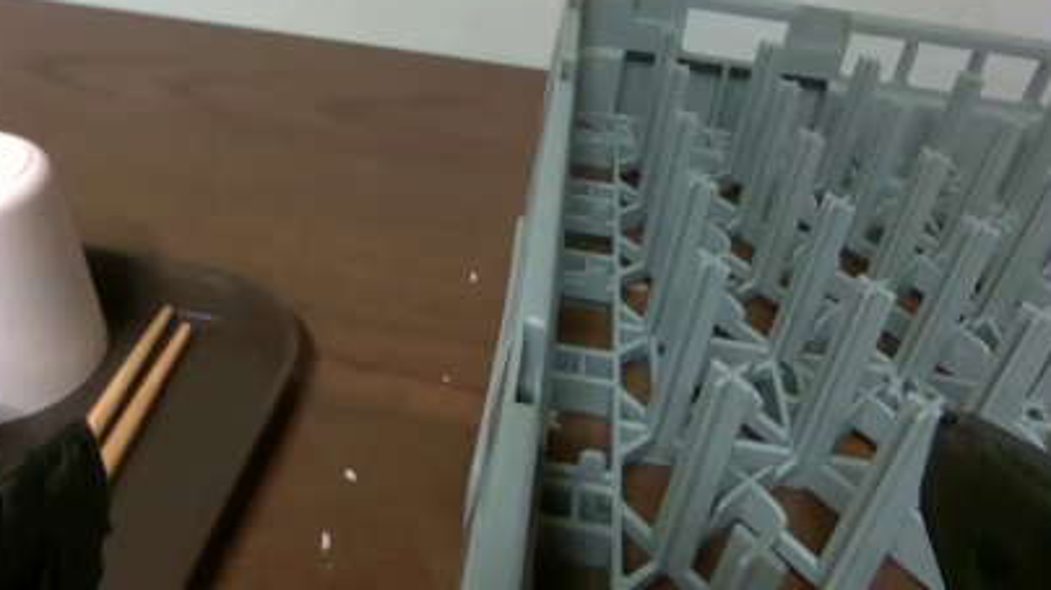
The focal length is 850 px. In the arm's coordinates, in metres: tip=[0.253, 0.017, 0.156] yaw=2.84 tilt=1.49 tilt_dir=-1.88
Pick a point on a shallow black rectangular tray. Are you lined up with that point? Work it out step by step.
Shallow black rectangular tray: at (217, 406)
Spot straight below the gripper: below the picture
Error right in the picture: about -0.090 m
Error up in the picture: about 0.165 m
Picture right, in the arm's axes = (cos(yaw), sin(yaw)) = (cos(2.84), sin(2.84)) = (-0.955, 0.297)
Picture up, in the arm's axes = (-sin(yaw), cos(yaw)) = (-0.297, -0.955)
Move = error right * picture right + error up * picture up = -0.090 * (-0.955, 0.297) + 0.165 * (-0.297, -0.955) = (0.037, -0.184) m
Goal = tip + move = (0.253, 0.017) + (0.037, -0.184) = (0.290, -0.167) m
Distance to move = sqrt(0.037^2 + (-0.184)^2) = 0.188 m
Lined up (within 0.02 m)? 0.188 >= 0.02, so no
